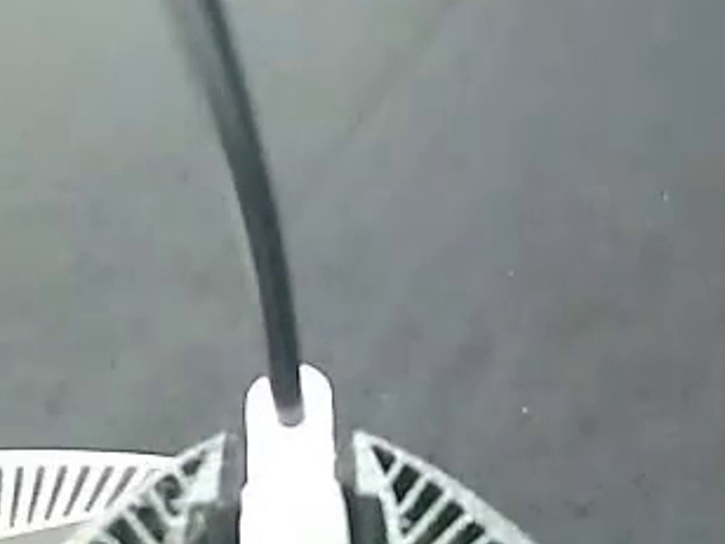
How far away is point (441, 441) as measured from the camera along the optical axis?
0.322 meters

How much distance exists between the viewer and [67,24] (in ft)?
1.824

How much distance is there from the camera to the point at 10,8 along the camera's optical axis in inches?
22.94

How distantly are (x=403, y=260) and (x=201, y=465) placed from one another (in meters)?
0.256

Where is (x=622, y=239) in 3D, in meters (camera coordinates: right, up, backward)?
(0.088, 0.011, -0.357)

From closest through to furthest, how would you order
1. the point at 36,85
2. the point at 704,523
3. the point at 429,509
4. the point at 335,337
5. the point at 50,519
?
1. the point at 429,509
2. the point at 50,519
3. the point at 704,523
4. the point at 335,337
5. the point at 36,85

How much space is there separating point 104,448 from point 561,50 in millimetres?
235

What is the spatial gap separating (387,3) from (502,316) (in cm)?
19.8

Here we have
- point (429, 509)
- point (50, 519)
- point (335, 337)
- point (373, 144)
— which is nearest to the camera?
point (429, 509)

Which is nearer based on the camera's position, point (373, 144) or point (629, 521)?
point (629, 521)

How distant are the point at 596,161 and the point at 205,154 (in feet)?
0.536

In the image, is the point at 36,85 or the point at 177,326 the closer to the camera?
the point at 177,326

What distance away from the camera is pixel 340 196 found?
0.410 m

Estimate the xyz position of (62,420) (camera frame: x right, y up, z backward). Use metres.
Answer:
(-0.104, -0.052, -0.370)

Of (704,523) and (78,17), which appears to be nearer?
(704,523)

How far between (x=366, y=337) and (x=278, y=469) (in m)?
0.238

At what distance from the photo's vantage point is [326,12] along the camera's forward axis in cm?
49.7

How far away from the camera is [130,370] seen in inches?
14.85

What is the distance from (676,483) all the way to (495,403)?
0.061 m

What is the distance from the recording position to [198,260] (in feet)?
1.335

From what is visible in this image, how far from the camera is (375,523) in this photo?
121 millimetres

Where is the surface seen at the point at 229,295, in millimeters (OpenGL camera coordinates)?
(-49, -9, -390)

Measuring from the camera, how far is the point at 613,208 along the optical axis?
1.205ft
